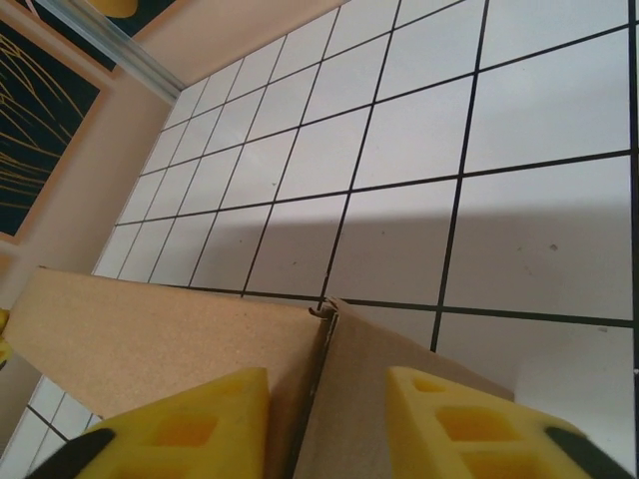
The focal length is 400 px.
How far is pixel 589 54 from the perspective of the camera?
263 mm

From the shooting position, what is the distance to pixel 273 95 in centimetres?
52.5

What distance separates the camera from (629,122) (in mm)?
229

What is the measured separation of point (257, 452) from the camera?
76mm

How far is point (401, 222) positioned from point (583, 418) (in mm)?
165

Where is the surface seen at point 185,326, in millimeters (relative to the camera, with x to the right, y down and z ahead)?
(-46, 29, 136)

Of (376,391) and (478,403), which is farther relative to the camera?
(376,391)

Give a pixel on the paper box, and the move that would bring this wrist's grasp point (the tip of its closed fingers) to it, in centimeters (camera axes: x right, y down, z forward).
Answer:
[151,330], offset (-6.6, -0.1, 5.6)

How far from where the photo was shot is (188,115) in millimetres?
693

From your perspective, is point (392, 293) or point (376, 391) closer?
point (376, 391)

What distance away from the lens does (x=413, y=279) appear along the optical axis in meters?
0.272

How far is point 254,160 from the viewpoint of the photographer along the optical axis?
48.0 centimetres

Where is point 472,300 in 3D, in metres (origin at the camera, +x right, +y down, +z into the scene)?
(0.094, 0.035, 0.241)

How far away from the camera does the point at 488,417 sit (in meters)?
0.069

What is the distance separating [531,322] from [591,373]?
0.118 feet

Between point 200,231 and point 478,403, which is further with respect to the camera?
point 200,231

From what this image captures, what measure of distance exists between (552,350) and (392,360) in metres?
0.133

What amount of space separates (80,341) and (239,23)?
2.000 ft
